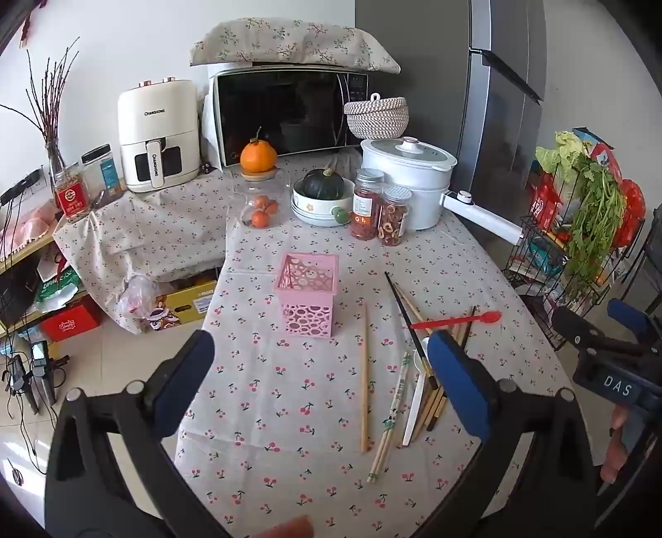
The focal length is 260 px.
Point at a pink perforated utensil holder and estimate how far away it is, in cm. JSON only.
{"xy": [306, 282], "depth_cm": 38.0}
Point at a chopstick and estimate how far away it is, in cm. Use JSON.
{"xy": [364, 348], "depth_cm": 34.1}
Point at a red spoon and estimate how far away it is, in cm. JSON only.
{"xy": [490, 316], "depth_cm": 36.8}
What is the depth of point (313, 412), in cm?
26.8
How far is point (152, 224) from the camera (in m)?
0.57
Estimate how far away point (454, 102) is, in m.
0.58
